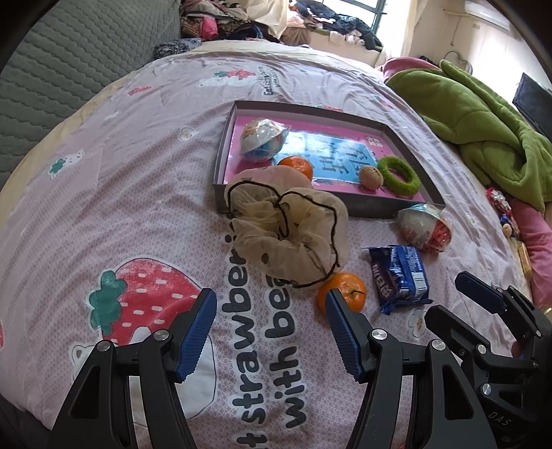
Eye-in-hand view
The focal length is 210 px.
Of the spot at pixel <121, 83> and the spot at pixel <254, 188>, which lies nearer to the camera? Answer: the spot at pixel <254, 188>
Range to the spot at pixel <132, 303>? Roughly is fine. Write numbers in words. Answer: one hundred thirty-eight millimetres
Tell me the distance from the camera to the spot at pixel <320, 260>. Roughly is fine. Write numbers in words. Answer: one hundred fifty-one millimetres
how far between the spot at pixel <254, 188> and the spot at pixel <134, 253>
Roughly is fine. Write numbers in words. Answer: one hundred twenty-three millimetres
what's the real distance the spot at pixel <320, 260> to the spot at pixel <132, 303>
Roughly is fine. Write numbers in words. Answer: one hundred fifty-two millimetres
